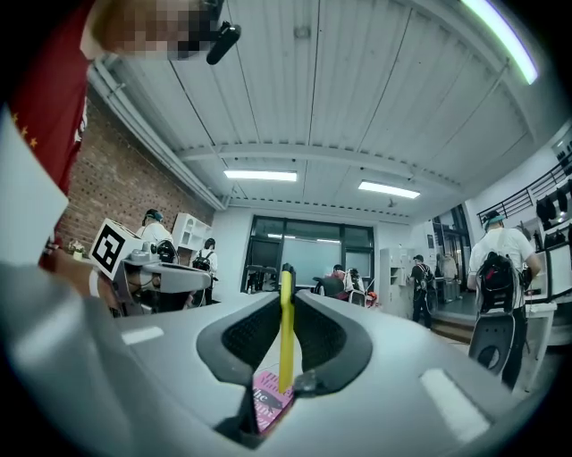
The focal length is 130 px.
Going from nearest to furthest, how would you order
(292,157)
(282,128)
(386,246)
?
(282,128)
(292,157)
(386,246)

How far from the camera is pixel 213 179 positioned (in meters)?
2.79

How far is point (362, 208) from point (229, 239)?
3669 mm

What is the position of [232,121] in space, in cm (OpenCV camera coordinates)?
(-73.9, -139.4, 144.9)

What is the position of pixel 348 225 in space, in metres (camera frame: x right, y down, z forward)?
(1.742, -0.030, 3.740)

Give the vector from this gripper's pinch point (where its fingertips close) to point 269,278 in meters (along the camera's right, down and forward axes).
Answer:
(-0.490, 1.327, 3.266)

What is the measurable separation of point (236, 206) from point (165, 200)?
190.6 cm

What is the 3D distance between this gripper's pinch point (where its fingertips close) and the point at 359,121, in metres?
1.95

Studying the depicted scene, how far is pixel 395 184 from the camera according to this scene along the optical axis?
215.3 cm

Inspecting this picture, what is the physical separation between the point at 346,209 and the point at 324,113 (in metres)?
2.60

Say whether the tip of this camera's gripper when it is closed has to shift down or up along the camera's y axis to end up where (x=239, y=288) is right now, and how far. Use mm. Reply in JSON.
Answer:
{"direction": "down", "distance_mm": 1522}

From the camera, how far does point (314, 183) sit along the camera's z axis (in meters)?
2.62

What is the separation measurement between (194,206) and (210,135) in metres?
1.80

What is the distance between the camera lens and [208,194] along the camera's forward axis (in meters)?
2.77

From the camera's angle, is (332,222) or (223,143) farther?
(332,222)

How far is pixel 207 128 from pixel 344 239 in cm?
387.6

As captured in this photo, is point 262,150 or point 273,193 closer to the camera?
point 262,150

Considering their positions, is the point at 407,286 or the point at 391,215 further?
the point at 391,215

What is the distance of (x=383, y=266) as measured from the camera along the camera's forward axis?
2.79 m

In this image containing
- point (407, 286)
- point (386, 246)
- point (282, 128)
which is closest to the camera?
point (282, 128)

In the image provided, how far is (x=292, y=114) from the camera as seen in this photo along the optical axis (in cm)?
133.5

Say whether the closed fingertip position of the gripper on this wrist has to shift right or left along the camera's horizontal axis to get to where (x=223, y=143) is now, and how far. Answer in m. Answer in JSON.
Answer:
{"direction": "left", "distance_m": 1.016}

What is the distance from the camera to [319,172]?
7.538 ft

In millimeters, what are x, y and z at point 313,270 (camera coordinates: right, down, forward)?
(654, 1153, 3422)

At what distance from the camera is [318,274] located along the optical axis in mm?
3389

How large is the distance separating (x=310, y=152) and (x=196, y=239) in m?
2.88

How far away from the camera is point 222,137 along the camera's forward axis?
1694 mm
